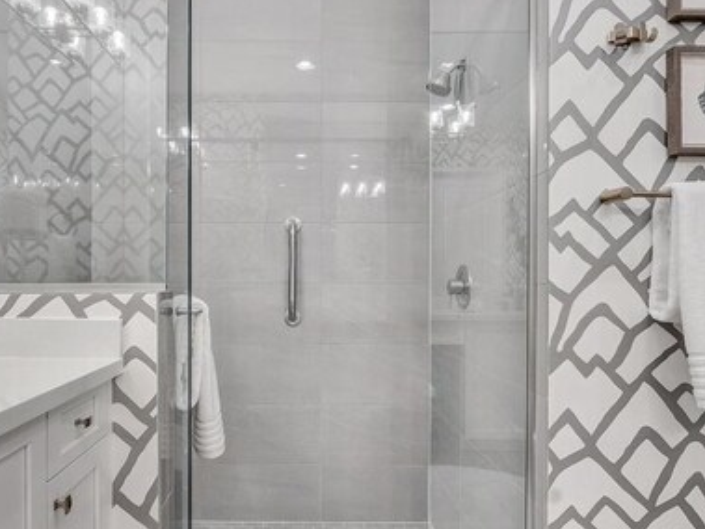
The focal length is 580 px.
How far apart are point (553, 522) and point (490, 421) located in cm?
32

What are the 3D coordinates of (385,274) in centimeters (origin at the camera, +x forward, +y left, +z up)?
(243, -13, -4)

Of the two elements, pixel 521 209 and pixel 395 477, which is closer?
pixel 521 209

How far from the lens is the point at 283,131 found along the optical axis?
7.84 ft

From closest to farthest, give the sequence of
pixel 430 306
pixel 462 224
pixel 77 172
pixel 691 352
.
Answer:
pixel 691 352, pixel 77 172, pixel 462 224, pixel 430 306

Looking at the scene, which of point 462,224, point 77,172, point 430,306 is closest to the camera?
point 77,172

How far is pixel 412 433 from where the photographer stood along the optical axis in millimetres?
2436

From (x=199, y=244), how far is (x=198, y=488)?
1018 mm

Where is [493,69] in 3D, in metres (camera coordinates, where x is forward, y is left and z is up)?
(1.76, -0.40, 0.56)

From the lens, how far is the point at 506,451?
166 centimetres

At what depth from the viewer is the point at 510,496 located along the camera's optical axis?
1623 mm

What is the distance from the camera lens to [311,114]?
2402 millimetres

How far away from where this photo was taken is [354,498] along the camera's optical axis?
2.41 metres

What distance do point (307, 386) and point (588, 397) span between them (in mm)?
1201

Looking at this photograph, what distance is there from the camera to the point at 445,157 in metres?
2.14

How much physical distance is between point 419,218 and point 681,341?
1.12 m

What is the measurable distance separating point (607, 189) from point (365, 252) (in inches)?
42.8

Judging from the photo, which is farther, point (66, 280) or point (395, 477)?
point (395, 477)

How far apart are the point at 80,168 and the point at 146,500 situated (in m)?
0.97

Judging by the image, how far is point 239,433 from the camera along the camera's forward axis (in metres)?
2.38

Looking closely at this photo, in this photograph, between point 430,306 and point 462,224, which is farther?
point 430,306

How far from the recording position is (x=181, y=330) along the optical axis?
145cm

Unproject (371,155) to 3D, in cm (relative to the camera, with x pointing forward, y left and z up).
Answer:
(242, -7, 44)
